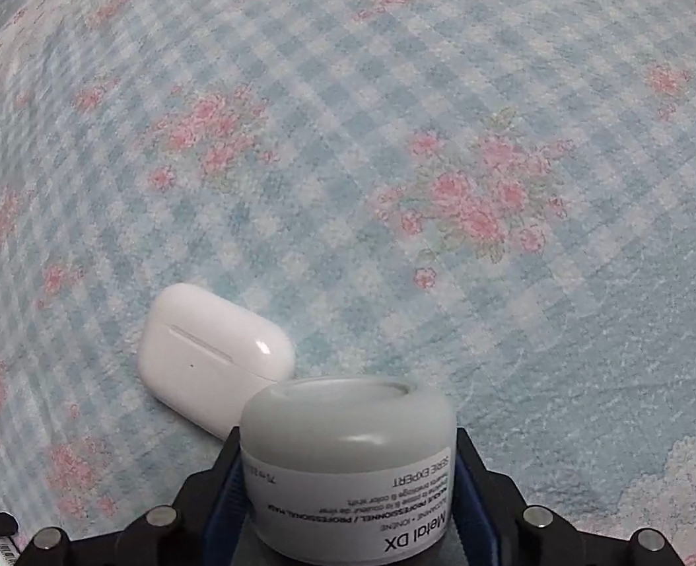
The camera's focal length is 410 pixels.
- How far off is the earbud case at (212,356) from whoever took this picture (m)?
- about 0.119m
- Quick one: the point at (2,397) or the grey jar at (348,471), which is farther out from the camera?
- the point at (2,397)
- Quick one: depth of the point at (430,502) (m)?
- about 0.078m
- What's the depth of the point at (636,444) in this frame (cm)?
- about 10.1cm
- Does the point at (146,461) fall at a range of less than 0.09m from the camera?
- no
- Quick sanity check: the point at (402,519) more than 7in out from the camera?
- no
